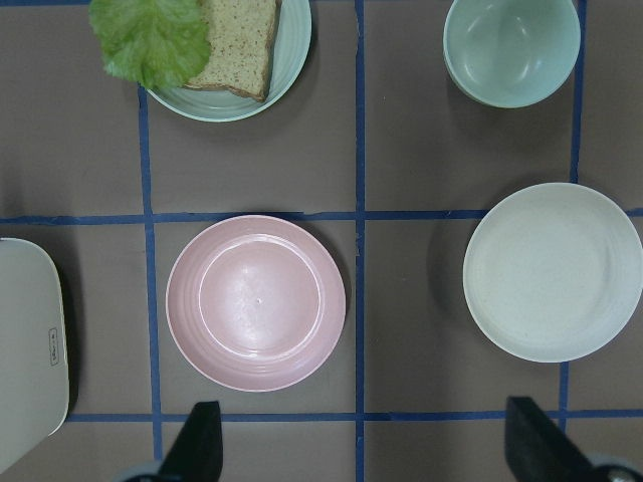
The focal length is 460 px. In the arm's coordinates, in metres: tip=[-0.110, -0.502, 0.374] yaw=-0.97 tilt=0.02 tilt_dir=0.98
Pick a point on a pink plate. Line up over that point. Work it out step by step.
Pink plate: at (255, 296)
Where the gripper would land: (337, 263)
Gap right in the image ≈ -0.096 m
Gap up in the image ≈ -0.039 m
Image right, in the arm's axes = (cos(yaw), sin(yaw)) = (cos(-0.97), sin(-0.97)) = (0.565, -0.825)
Image up, in the arm's axes = (-sin(yaw), cos(yaw)) = (0.825, 0.565)
Move = gap right × image right + gap up × image up = -0.096 × (0.565, -0.825) + (-0.039) × (0.825, 0.565) = (-0.086, 0.057) m
Target = tip + move = (-0.110, -0.502) + (-0.086, 0.057) = (-0.196, -0.445) m
Distance to move = √((-0.086)² + 0.057²) = 0.103 m
Already lined up (within 0.02 m)? 0.103 ≥ 0.02, so no
